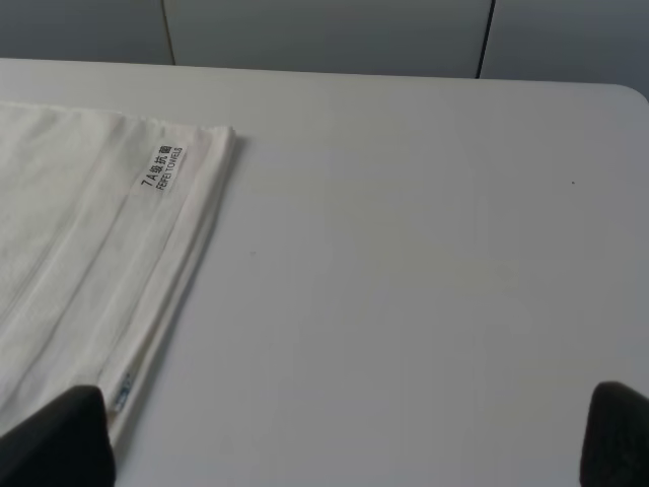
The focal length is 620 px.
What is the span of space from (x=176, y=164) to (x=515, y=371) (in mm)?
320

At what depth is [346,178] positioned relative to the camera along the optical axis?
1.743 ft

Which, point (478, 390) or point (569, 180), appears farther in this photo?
point (569, 180)

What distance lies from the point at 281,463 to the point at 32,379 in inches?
6.68

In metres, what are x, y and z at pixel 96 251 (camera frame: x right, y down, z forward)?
(-0.174, 0.004, 0.469)

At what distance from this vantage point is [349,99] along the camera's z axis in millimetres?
602

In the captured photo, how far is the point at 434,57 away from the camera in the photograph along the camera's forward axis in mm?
738

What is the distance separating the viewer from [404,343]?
1.400 feet

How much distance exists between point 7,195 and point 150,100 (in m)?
0.158

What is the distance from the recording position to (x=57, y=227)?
1.587ft

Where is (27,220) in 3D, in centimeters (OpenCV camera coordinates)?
(-23.4, -2.0, 48.9)

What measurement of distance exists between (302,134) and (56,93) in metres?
0.242

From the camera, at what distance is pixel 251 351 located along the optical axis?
0.420 m

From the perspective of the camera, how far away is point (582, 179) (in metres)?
0.538

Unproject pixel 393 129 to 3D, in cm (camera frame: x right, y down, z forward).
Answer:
(6.2, -10.8, 57.5)

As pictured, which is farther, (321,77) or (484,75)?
(484,75)

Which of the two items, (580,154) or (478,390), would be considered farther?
(580,154)

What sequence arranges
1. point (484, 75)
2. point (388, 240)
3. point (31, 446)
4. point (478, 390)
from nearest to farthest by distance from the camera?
point (31, 446), point (478, 390), point (388, 240), point (484, 75)

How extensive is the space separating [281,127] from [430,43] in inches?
10.12

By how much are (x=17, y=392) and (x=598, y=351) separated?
0.383 meters

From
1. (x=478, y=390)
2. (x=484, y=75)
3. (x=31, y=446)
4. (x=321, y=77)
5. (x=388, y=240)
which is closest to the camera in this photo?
(x=31, y=446)

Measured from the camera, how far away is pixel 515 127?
58.2 cm

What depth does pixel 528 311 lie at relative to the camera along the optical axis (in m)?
0.446
